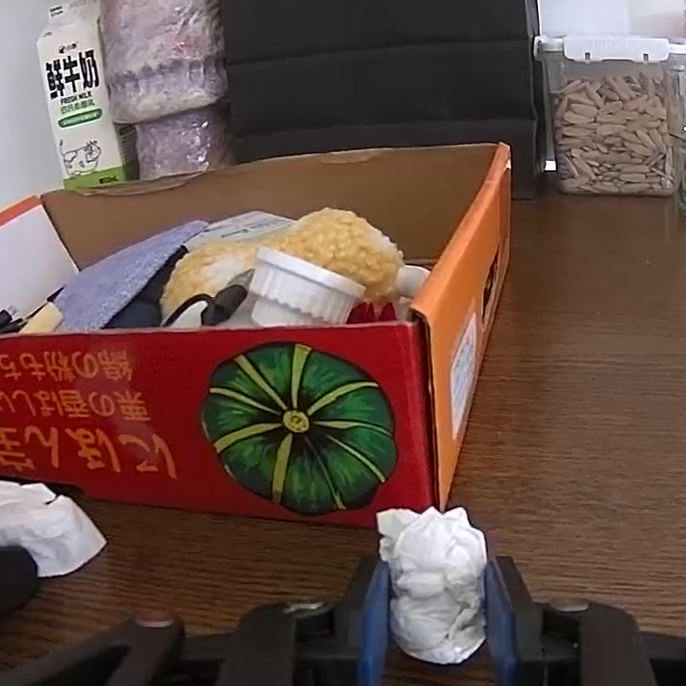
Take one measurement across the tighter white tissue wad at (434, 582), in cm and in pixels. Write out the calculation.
True size: about 3.3 cm
Edges: (431, 508), (438, 664)
Size in pixels = sqrt((438 - 431)^2 + (664 - 508)^2) = 156 px
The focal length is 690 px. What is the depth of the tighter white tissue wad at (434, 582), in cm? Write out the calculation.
Distance from the camera = focal length * true size / size in pixels = 690 * 3.3 / 156 = 14.6 cm
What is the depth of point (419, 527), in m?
0.145
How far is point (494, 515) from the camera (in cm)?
21.8
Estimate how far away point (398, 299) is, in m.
0.283
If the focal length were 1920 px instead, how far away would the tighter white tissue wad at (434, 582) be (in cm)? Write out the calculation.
Distance from the camera = focal length * true size / size in pixels = 1920 * 3.3 / 156 = 40.6 cm
